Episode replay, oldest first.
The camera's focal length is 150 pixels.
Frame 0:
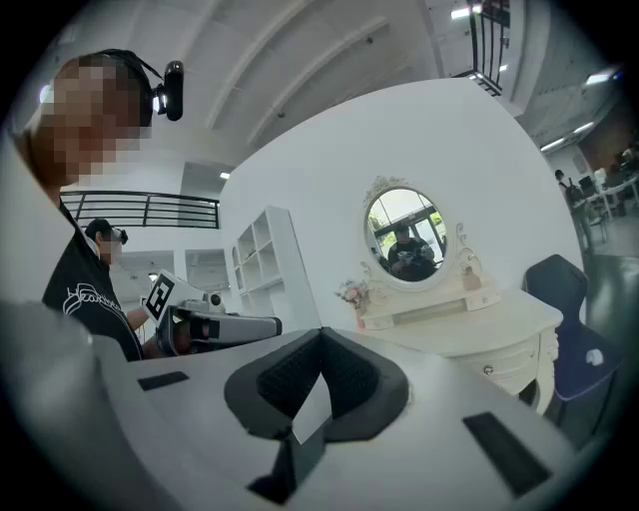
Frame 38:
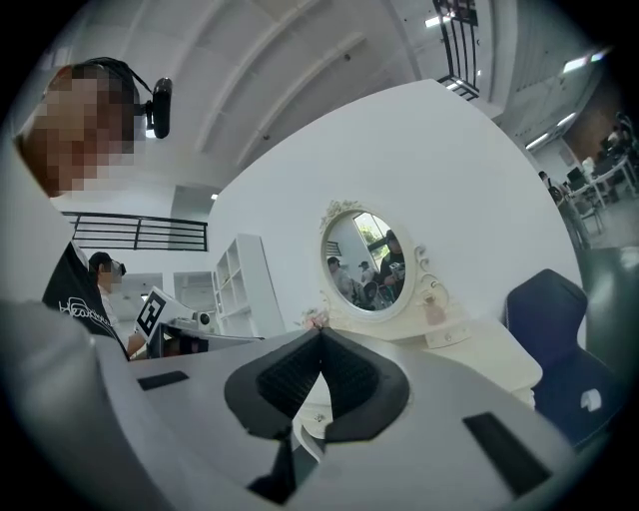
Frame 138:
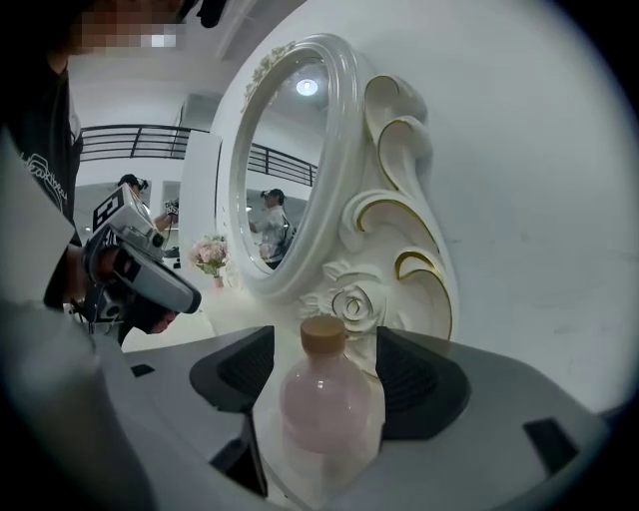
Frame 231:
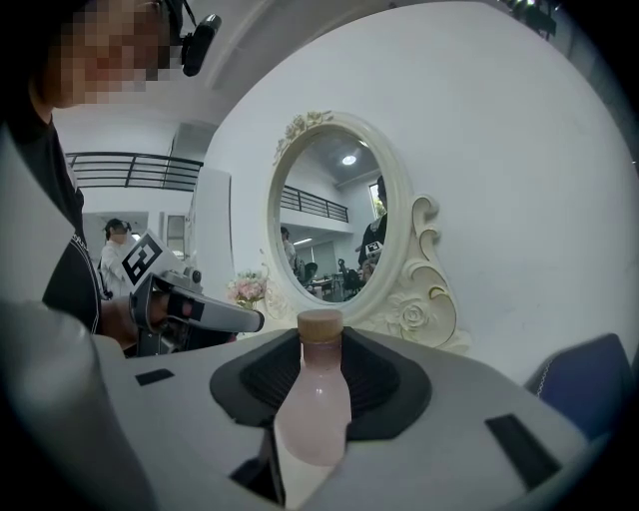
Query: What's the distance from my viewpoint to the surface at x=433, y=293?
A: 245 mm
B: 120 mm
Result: A
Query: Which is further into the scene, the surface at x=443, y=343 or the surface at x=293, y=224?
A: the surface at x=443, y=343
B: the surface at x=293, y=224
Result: B
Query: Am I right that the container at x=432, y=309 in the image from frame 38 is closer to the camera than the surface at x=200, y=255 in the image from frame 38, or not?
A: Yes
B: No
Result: A
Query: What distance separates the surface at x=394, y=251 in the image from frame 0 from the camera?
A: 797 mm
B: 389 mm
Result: A
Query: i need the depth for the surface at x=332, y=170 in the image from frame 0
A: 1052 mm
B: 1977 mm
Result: A
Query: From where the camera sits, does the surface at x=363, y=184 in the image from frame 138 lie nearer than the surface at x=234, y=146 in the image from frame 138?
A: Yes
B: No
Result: A
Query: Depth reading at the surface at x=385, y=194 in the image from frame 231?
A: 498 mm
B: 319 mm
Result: B
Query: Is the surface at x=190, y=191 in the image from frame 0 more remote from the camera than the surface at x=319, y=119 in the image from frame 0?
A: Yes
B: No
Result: A
